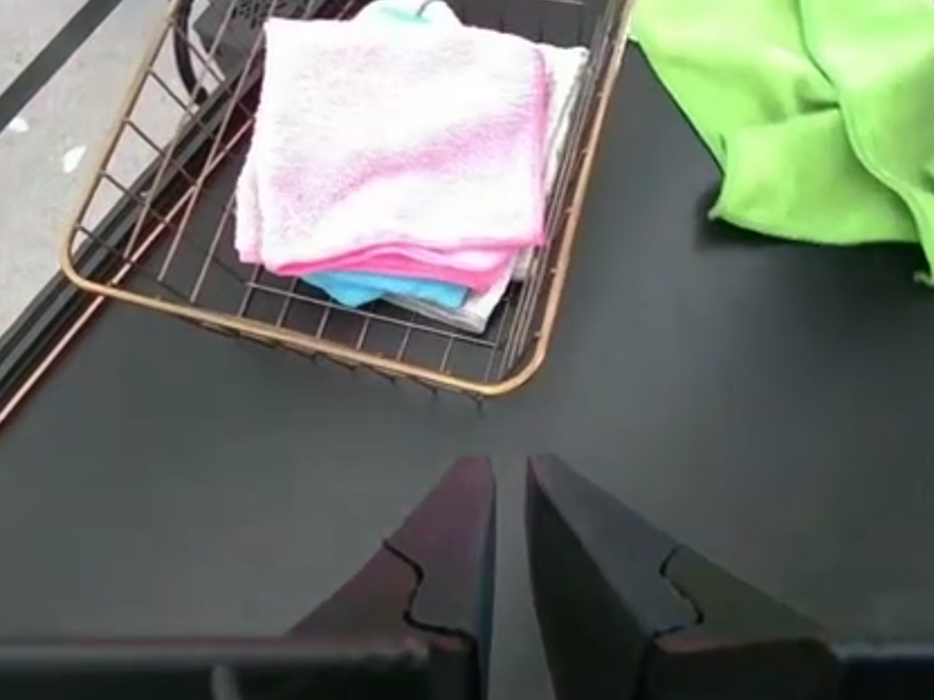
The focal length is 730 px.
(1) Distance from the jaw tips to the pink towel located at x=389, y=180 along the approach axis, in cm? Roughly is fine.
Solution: 29
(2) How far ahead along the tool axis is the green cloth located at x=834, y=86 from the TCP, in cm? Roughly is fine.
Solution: 36
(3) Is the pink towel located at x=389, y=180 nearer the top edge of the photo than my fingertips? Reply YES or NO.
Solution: YES
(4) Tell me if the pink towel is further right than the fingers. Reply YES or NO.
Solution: NO
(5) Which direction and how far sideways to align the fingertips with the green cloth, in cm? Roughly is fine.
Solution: 22 to the right
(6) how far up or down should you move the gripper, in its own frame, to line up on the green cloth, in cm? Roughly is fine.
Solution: 6 up
